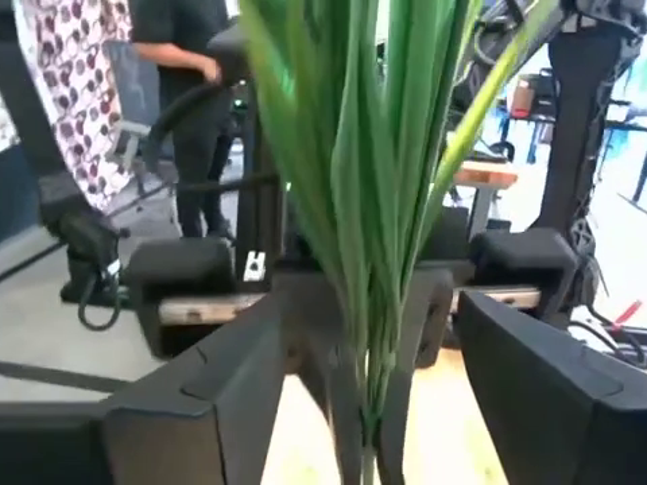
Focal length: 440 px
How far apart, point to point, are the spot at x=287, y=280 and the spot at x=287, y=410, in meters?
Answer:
Approximately 0.319 meters
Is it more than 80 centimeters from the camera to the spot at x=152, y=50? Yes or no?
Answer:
Yes
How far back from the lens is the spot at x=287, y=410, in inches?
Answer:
Approximately 17.6 inches
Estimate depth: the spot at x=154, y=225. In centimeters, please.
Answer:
Approximately 300.2 centimeters
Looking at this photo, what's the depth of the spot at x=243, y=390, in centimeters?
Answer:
Approximately 7.0 centimeters
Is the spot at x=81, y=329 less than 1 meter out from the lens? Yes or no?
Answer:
No
